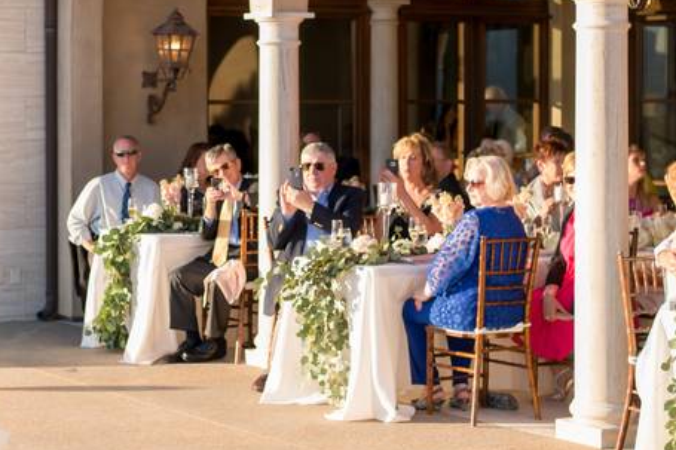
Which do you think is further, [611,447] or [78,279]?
[78,279]

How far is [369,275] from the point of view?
9.18 meters

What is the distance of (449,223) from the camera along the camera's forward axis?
9883 mm

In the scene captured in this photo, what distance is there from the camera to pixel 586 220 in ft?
28.3

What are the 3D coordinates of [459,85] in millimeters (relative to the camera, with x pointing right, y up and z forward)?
(1199, 1380, 16495)

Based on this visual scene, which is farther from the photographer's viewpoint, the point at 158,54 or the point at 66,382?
the point at 158,54

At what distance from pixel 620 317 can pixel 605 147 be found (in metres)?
0.86

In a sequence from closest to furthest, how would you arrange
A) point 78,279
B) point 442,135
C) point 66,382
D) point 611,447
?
point 611,447 < point 66,382 < point 78,279 < point 442,135

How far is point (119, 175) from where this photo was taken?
12460mm

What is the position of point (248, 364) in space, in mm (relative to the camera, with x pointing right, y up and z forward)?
(-604, -943, 11283)

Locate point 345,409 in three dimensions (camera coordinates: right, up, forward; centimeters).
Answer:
(4, -101, 920)

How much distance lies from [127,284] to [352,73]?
478cm

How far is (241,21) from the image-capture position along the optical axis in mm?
14964

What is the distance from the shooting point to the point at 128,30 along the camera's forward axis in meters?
14.1

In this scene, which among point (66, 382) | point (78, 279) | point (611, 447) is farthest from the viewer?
point (78, 279)

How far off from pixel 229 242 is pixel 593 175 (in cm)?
344

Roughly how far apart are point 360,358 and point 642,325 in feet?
5.88

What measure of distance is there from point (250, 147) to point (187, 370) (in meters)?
4.17

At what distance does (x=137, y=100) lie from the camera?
1410 cm

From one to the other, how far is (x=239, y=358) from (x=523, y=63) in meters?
6.52

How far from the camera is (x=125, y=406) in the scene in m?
9.74

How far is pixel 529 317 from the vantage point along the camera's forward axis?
30.5 ft

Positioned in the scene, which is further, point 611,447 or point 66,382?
point 66,382
